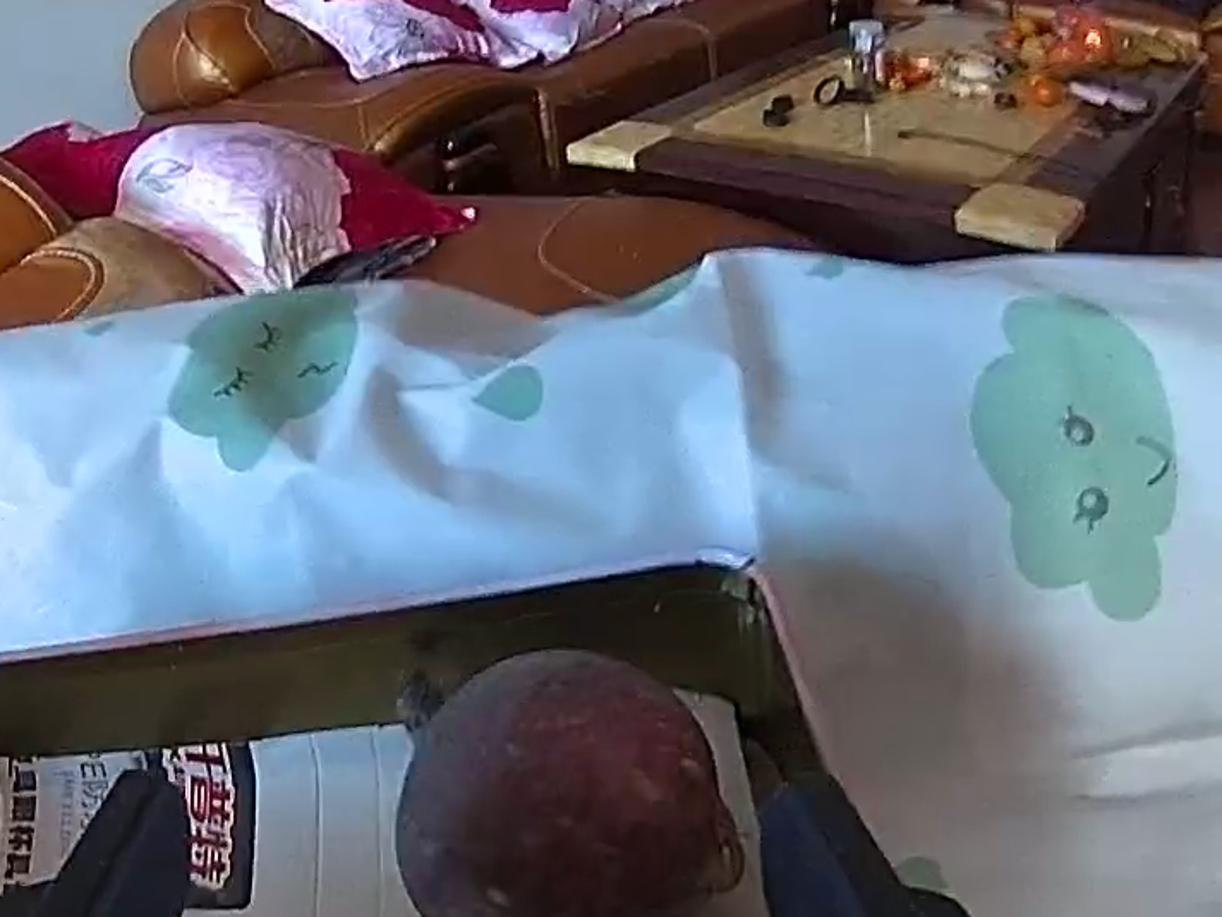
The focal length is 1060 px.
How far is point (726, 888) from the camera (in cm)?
16.7
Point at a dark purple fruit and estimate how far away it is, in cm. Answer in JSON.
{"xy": [565, 813], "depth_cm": 13.4}
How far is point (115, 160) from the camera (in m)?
1.30
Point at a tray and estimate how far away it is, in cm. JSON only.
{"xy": [217, 655], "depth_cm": 18.7}
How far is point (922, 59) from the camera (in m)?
1.67
